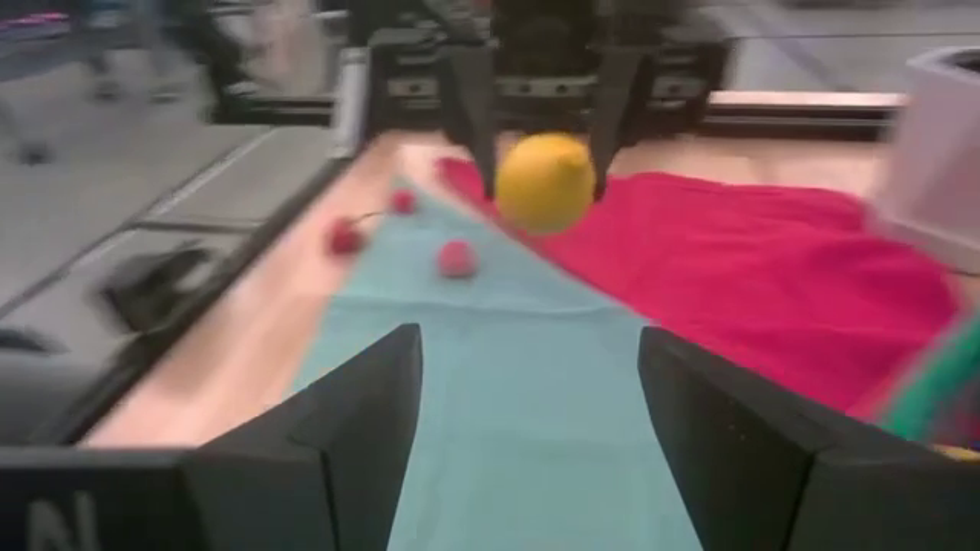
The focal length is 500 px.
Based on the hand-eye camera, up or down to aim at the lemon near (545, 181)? up
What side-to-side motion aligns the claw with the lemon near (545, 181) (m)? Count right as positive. +0.014
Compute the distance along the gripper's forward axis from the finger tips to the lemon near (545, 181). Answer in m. 0.113
